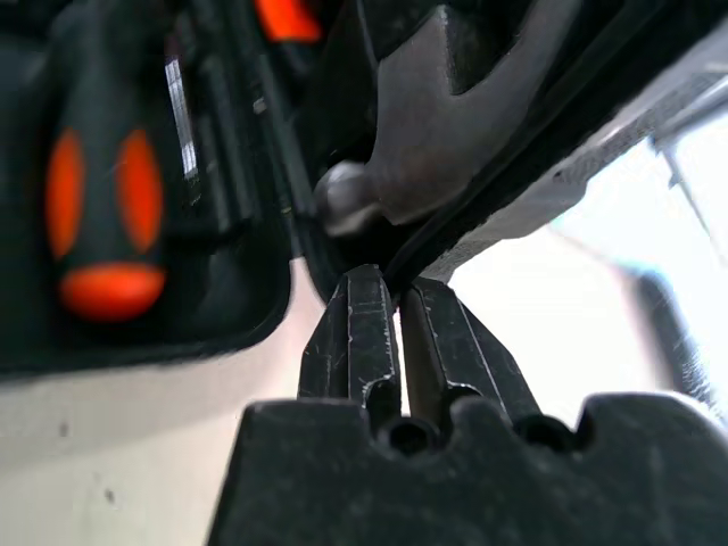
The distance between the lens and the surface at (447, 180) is 9 centimeters.
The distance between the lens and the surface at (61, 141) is 12 centimeters.
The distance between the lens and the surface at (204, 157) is 15 centimeters.
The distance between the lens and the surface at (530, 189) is 8 centimeters.
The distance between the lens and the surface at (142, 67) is 14 centimeters.
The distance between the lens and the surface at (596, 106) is 7 centimeters.
